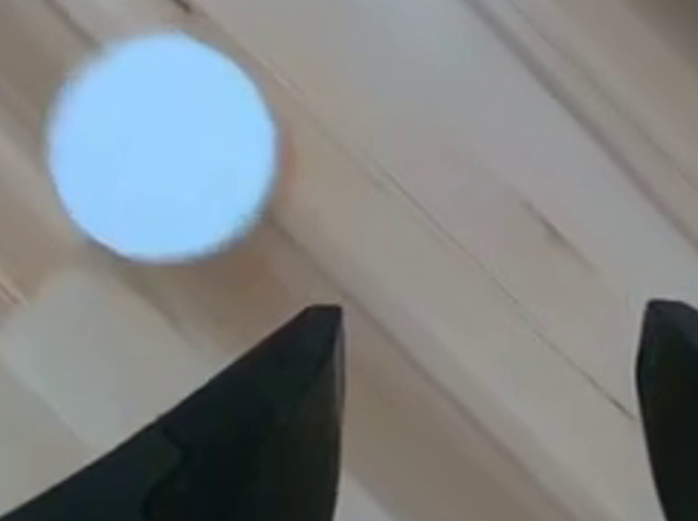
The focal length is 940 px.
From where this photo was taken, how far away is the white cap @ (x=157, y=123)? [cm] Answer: 18.8
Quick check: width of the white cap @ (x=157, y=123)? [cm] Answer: 4.5
